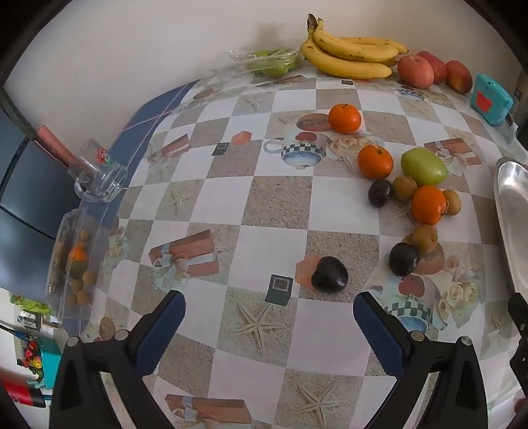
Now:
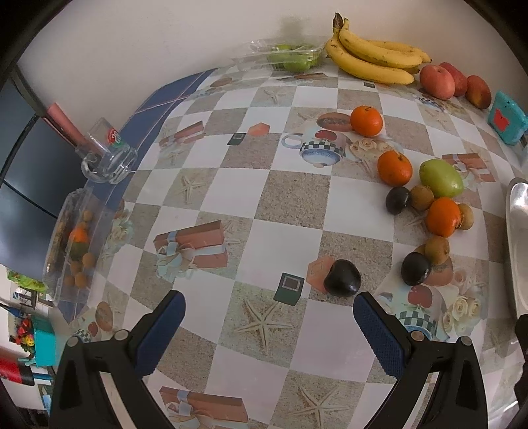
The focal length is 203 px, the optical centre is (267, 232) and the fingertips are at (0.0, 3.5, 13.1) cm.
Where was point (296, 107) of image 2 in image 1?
[276, 112]
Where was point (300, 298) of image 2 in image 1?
[290, 298]
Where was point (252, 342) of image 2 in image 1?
[248, 344]
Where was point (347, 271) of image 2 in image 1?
[333, 267]
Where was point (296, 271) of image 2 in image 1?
[285, 272]
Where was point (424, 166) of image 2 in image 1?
[405, 156]
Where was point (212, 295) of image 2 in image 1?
[207, 302]
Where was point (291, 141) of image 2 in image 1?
[272, 146]
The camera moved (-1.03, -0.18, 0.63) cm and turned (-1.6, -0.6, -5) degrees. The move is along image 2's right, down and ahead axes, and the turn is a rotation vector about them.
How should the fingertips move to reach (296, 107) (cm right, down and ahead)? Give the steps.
Same point in image 1: (276, 112)
Lens distortion: too large to triangulate
Depth ≈ 25.2 cm
Right of the camera ≈ 4.3 cm
Down from the camera ≈ -18.1 cm
From the fingertips = (right, down, depth) - fingertips = (4.3, -18.1, 25.2) - (0.0, 3.5, 13.1) = (4.3, -21.6, 12.1) cm
Would the fingertips close on that exact spot? no
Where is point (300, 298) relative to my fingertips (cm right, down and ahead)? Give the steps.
Same point in image 1: (290, 298)
Lens distortion: small
With the camera's turn undone = (290, 298) rotated by (1.6, 0.6, 5) degrees = (286, 294)
Disparity in x = 286 - 300 = -14 px
Pixels from centre = 286 - 267 = 19 px
Depth = (focal length · move right - pixels from centre · move ahead) / disparity = (203 · (-1.03) - 19 · 0.63) / (-14) = (-209.09 - 11.97) / (-14) = -221.06 / (-14) = 15.8 cm
Right of the camera ≈ 2.7 cm
Down from the camera ≈ 5.4 cm
From the fingertips = (right, down, depth) - fingertips = (2.7, 5.4, 15.8) - (0.0, 3.5, 13.1) = (2.7, 1.9, 2.7) cm
Would the fingertips close on that exact spot? no
